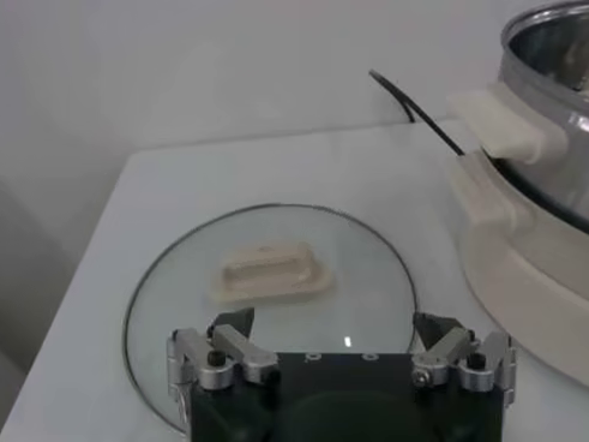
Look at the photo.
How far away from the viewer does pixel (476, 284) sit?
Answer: about 35.5 cm
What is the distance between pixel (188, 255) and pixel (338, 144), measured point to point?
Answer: about 27.8 cm
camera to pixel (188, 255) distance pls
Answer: about 43.6 cm
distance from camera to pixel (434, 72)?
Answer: about 57.9 cm
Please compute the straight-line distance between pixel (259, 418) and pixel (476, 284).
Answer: about 29.0 cm
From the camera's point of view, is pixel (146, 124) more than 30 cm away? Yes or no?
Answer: yes
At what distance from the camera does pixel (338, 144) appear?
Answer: about 58.4 cm
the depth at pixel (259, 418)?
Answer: about 12.7 cm
